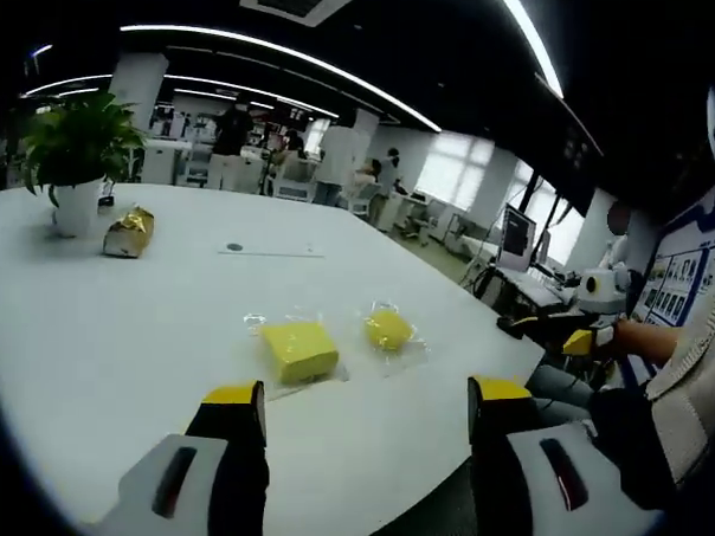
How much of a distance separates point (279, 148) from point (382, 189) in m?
1.679

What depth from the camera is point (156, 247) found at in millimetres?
421

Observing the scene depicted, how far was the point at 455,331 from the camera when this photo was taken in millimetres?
539

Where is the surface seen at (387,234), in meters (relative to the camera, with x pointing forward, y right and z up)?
(4.555, 0.552, 0.609)

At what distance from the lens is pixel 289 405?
0.255 m

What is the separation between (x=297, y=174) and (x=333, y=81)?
3522mm

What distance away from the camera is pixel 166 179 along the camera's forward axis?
2.170m

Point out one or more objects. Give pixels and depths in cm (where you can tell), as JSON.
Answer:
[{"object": "square block", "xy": [297, 350], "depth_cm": 29.2}, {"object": "potted plant", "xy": [77, 148]}, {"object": "round block", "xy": [388, 328], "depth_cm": 40.7}, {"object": "gold-wrapped packet", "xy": [129, 233]}, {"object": "white table", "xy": [127, 325]}, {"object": "ruler-like strip", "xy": [270, 250], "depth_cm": 60.8}]

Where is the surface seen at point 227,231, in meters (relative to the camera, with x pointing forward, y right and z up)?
(0.620, -0.358, 0.100)

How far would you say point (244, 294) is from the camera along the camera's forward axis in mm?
417

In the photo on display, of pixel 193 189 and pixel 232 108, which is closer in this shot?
pixel 193 189

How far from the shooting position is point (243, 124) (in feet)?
7.375

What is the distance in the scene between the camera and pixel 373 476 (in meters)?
0.197

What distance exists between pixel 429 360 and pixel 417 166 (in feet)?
20.468

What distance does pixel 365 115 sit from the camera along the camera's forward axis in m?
6.065

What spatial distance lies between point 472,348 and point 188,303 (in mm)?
562

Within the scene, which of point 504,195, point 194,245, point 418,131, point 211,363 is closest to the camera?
point 211,363

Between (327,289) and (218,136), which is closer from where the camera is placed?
(327,289)
